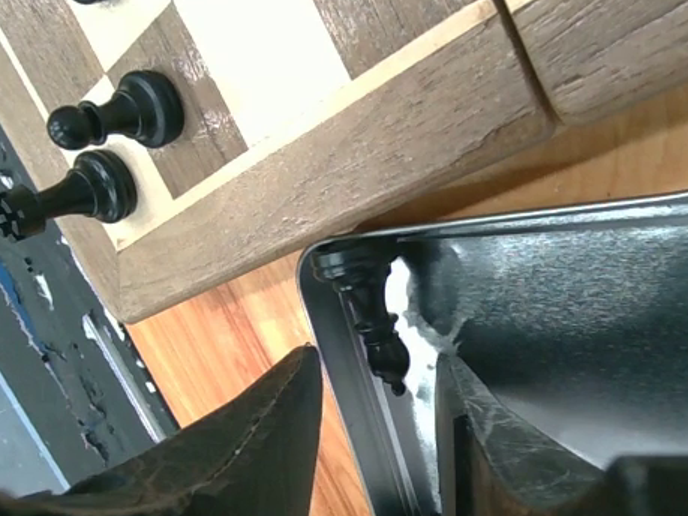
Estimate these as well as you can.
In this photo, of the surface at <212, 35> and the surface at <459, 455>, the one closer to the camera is the surface at <459, 455>.
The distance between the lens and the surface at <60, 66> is 157 mm.
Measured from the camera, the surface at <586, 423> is 133 mm away.
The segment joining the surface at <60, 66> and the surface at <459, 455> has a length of 129 mm.
